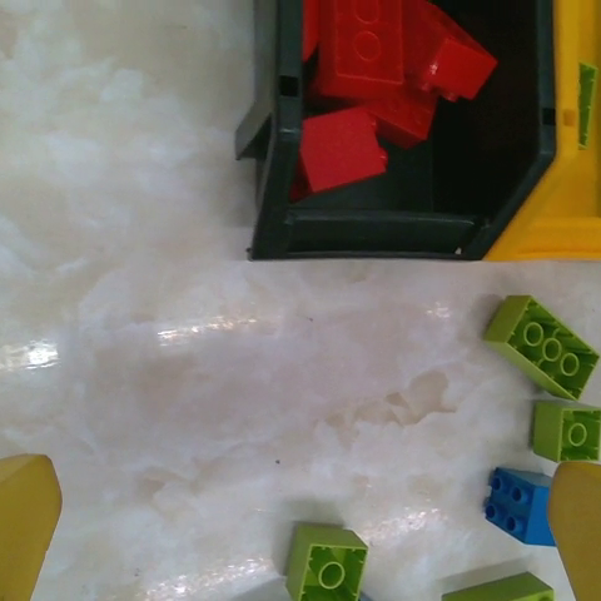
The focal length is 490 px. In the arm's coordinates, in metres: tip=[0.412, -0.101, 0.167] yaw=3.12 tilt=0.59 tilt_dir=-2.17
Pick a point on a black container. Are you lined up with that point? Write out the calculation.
Black container: at (448, 194)
Where the gripper would land: (194, 383)
Offset right in the picture ≈ 0.127 m
Offset up in the picture ≈ 0.097 m
Picture right, in the arm's axes = (cos(yaw), sin(yaw)) = (cos(3.12), sin(3.12)) = (-1.000, 0.022)
Picture up, in the arm's axes = (-sin(yaw), cos(yaw)) = (-0.022, -1.000)
Move = offset right * picture right + offset up * picture up = 0.127 * (-1.000, 0.022) + 0.097 * (-0.022, -1.000) = (-0.129, -0.094) m
Goal = tip + move = (0.412, -0.101) + (-0.129, -0.094) = (0.283, -0.195) m
Length of the move = sqrt((-0.129)^2 + (-0.094)^2) = 0.160 m
Lined up (within 0.02 m)? 0.160 >= 0.02, so no
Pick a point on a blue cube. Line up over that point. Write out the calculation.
Blue cube: at (515, 510)
Where the gripper would land: (194, 383)
Offset right in the picture ≈ 0.173 m
Offset up in the picture ≈ -0.074 m
Picture right, in the arm's axes = (cos(yaw), sin(yaw)) = (cos(3.12), sin(3.12)) = (-1.000, 0.022)
Picture up, in the arm's axes = (-sin(yaw), cos(yaw)) = (-0.022, -1.000)
Move = offset right * picture right + offset up * picture up = 0.173 * (-1.000, 0.022) + (-0.074) * (-0.022, -1.000) = (-0.171, 0.078) m
Goal = tip + move = (0.412, -0.101) + (-0.171, 0.078) = (0.241, -0.023) m
Length of the move = sqrt((-0.171)^2 + 0.078^2) = 0.188 m
Lined up to begin with (within 0.02 m)? 0.188 >= 0.02, so no
